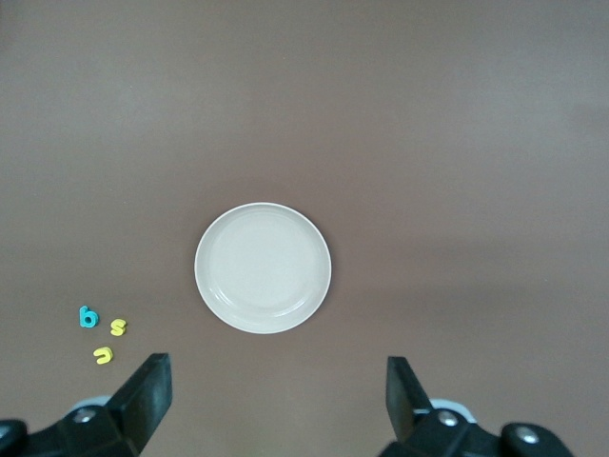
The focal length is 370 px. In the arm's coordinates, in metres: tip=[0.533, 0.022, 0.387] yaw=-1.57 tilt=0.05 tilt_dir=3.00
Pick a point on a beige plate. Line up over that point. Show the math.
Beige plate: pixel (263, 268)
Going straight down, the gripper lands at: (298, 229)
Error right in the picture ~ -0.055 m
Error up in the picture ~ -0.060 m
Picture right, in the arm's axes = (cos(yaw), sin(yaw)) = (cos(-1.57), sin(-1.57)) = (0.001, -1.000)
Picture up, in the arm's axes = (-sin(yaw), cos(yaw)) = (1.000, 0.001)
Move = error right * picture right + error up * picture up = -0.055 * (0.001, -1.000) + (-0.060) * (1.000, 0.001) = (-0.060, 0.055) m
New position = tip + move = (0.533, 0.022) + (-0.060, 0.055) = (0.473, 0.077) m
Length of the move = sqrt((-0.060)**2 + 0.055**2) = 0.081 m
Lined up before moving (within 0.02 m)? 0.081 >= 0.02, so no
